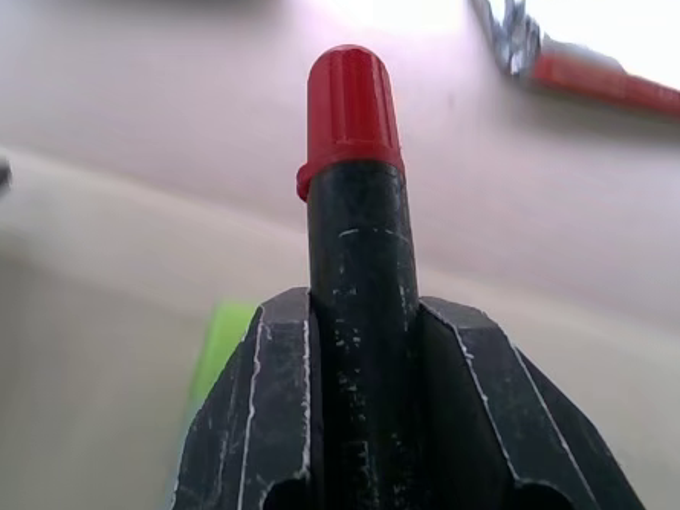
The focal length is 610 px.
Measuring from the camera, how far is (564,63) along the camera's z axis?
28.0 centimetres

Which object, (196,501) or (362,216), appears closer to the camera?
(196,501)

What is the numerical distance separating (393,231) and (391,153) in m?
0.018

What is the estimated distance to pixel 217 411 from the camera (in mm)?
63

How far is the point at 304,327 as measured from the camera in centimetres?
7.7

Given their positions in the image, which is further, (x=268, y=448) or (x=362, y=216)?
(x=362, y=216)

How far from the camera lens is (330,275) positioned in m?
0.089

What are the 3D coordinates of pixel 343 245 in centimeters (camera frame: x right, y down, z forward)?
(0.0, -0.2, 9.2)

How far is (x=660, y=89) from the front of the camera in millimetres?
285

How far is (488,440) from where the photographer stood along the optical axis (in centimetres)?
6.2

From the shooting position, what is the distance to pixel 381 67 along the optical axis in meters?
0.120

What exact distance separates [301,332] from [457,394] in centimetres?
2.0

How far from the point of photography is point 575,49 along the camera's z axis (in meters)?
0.277

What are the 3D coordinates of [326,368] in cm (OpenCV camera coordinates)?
(-0.2, 1.5, 7.9)

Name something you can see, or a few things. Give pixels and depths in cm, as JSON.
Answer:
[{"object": "red marker", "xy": [353, 185], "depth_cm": 9.9}]

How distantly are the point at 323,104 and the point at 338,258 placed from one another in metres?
0.036
